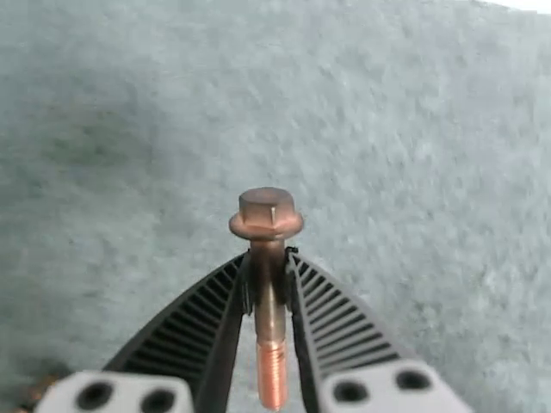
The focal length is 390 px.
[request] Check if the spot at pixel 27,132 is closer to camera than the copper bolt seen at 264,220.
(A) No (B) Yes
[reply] A
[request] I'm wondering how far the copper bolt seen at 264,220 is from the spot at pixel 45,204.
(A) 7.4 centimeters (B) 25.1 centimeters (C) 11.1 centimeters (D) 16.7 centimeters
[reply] D
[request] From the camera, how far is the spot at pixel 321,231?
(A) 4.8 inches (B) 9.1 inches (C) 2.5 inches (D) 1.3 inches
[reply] B
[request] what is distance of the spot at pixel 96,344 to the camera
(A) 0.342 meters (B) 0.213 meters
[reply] B
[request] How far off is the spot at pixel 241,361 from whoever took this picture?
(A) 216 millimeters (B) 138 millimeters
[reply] A
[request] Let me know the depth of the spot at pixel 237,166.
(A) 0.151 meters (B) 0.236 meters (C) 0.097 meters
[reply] B
